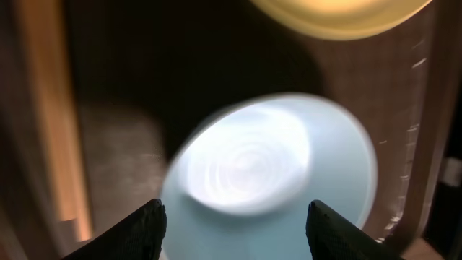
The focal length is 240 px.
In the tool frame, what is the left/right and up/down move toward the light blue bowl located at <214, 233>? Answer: 12 mm to the left; 64 mm down.
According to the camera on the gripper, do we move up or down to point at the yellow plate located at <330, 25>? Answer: Up.
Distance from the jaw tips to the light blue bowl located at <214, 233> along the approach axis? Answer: 44 mm.
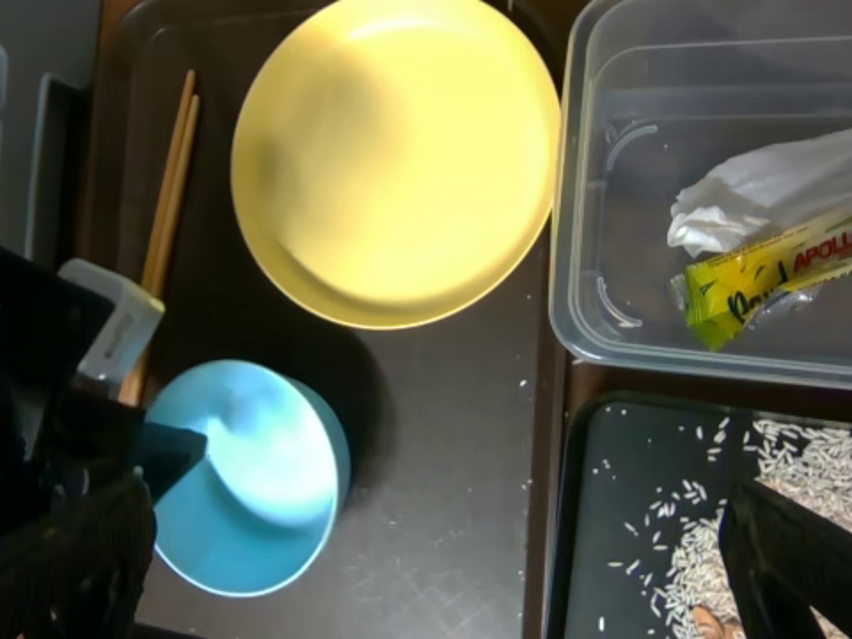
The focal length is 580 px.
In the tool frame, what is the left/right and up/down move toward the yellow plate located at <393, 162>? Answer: 22 mm to the left; 16 mm up.
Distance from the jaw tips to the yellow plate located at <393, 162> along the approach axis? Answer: 260 mm.
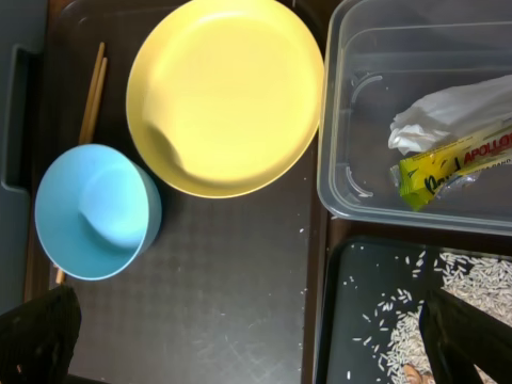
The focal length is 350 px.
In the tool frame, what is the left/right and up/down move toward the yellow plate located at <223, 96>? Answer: 23 mm to the left; 16 mm up.
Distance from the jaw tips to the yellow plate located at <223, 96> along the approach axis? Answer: 261 mm.
